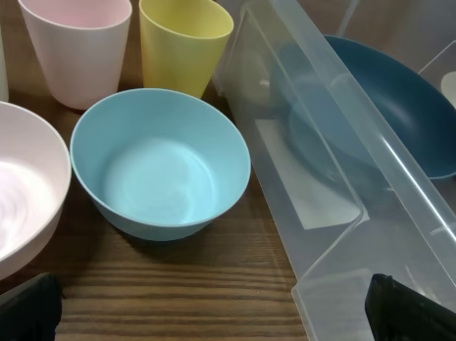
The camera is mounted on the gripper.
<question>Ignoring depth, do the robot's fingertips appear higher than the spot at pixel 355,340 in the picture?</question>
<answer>yes</answer>
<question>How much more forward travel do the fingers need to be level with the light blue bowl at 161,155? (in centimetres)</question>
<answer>17.6</answer>
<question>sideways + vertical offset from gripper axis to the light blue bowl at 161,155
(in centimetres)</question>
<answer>left 4.5, down 2.9</answer>
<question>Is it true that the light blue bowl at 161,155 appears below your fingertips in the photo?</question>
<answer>no</answer>
